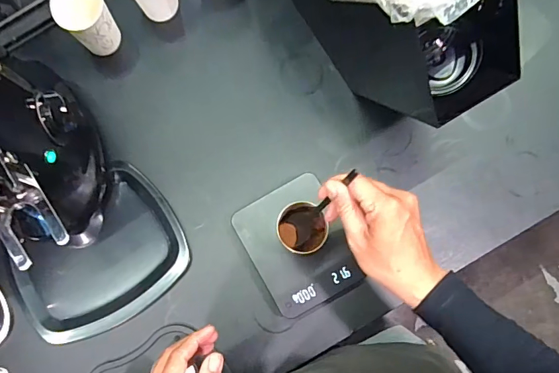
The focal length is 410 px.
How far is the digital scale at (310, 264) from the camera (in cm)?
54.4
